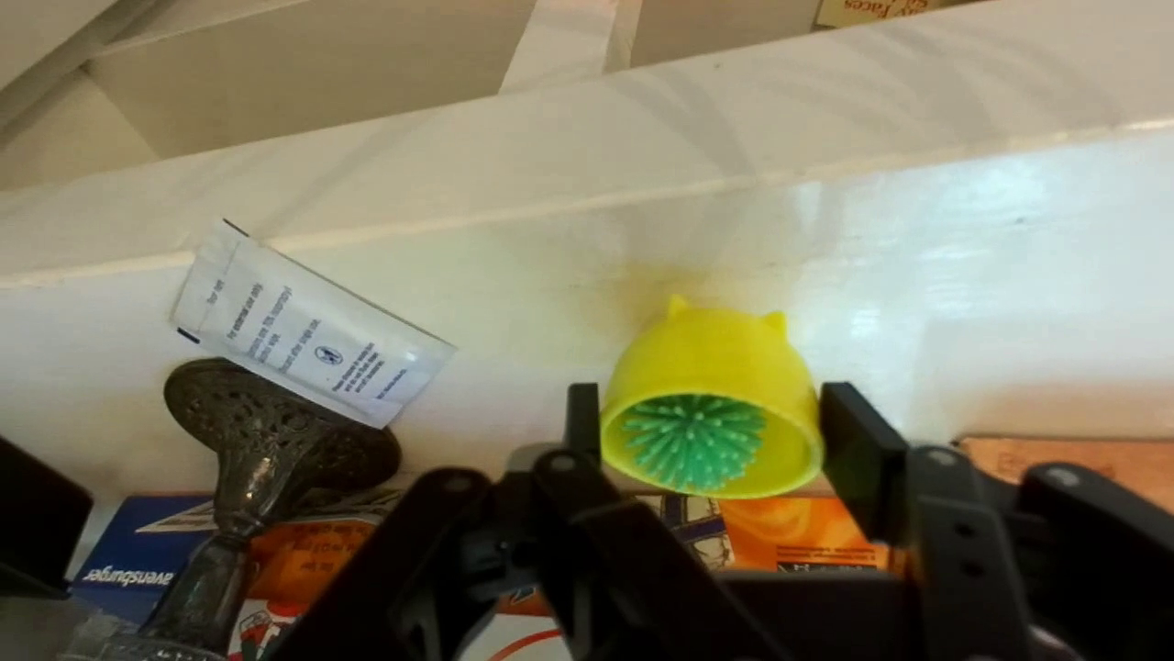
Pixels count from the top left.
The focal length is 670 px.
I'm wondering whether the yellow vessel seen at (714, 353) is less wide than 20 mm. no
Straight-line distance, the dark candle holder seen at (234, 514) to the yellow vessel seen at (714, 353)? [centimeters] 19 cm
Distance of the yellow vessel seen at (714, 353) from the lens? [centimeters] 15 cm
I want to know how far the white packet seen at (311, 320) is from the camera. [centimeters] 21 cm
